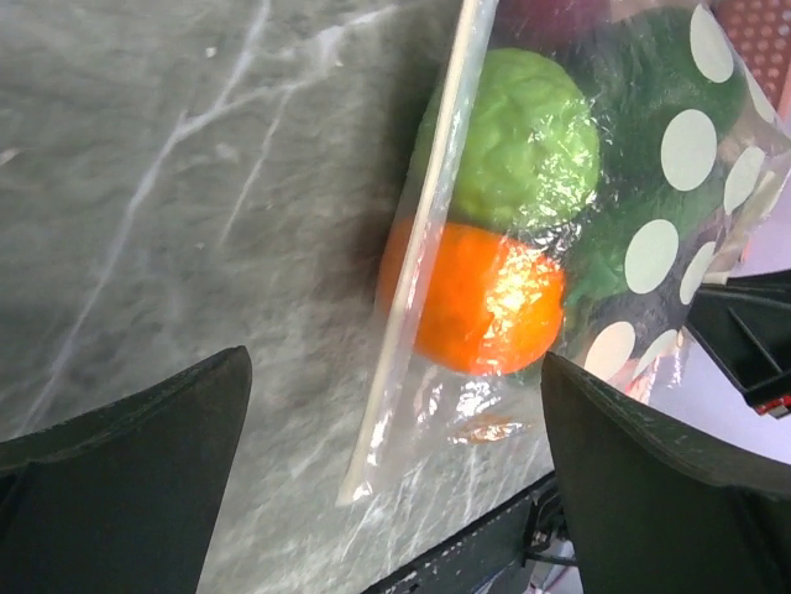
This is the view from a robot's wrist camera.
> I want to know the distance between the gripper fingertips and the orange ball. Use cm.
4.7 centimetres
